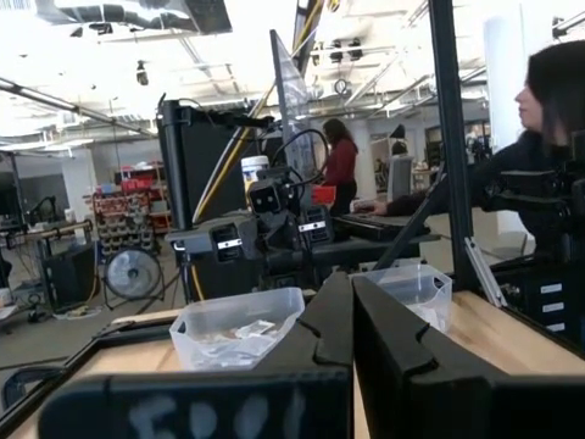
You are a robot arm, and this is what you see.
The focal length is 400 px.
Checking: how far is the spot at pixel x=330, y=45 from my camera right now? -> The distance between the lens and the spot at pixel x=330, y=45 is 4.10 metres.
From where this photo was taken, how far away is the spot at pixel x=132, y=135? -> The distance from the camera to the spot at pixel x=132, y=135 is 4.42 metres.
How far off is the spot at pixel x=1, y=31 from the spot at pixel x=182, y=78? -> Going straight from the spot at pixel x=182, y=78 to the spot at pixel x=1, y=31 covers 1.50 metres.
Could you estimate how far the spot at pixel x=1, y=31 is from the camera? -> The distance between the camera and the spot at pixel x=1, y=31 comes out to 3.34 metres.
Calculate the distance from the spot at pixel x=7, y=337 to the spot at pixel x=491, y=43. -> In the real scene, the spot at pixel x=7, y=337 and the spot at pixel x=491, y=43 are separated by 4.13 metres, point to point.
Is the spot at pixel x=7, y=337 further back in the scene than the spot at pixel x=354, y=61? -> No
